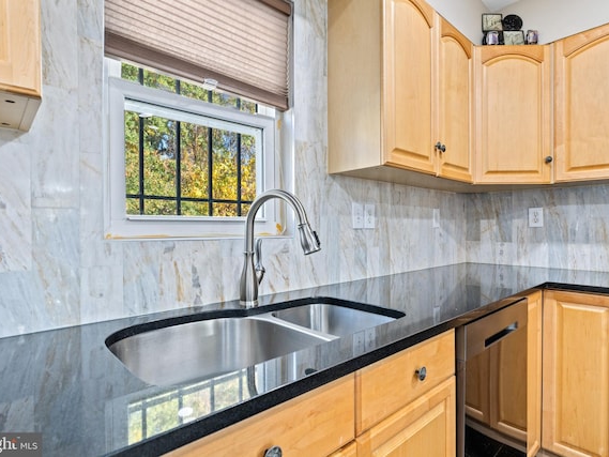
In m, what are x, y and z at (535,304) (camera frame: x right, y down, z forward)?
(1.01, 0.33, 1.57)

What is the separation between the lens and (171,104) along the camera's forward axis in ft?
4.00

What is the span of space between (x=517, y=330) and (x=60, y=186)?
1600 millimetres

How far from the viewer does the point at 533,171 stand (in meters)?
1.88

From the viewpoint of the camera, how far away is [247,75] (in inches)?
54.5

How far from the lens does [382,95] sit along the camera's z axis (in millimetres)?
1359

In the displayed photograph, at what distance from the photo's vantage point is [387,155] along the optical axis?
137cm

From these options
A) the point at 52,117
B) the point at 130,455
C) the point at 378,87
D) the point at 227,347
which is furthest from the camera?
the point at 378,87

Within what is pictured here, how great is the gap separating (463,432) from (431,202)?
1.38 meters

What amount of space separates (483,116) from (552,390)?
1.36 meters

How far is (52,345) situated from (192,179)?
2.21 feet

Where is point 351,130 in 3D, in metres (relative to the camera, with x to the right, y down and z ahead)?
(0.19, -0.41, 1.50)

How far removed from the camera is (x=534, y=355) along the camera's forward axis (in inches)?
61.3

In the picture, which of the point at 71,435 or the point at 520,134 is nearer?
the point at 71,435

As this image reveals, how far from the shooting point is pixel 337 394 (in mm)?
711

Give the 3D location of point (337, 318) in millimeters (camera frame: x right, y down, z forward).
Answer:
(119, 320, 1293)

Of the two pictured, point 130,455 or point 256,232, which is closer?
point 130,455

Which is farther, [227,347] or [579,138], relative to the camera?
[579,138]

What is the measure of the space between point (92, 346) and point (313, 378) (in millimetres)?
508

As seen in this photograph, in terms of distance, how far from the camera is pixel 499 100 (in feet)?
6.25

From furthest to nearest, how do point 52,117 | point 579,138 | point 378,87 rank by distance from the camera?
point 579,138
point 378,87
point 52,117

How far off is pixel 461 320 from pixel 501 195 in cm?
157

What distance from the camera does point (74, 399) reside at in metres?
0.55
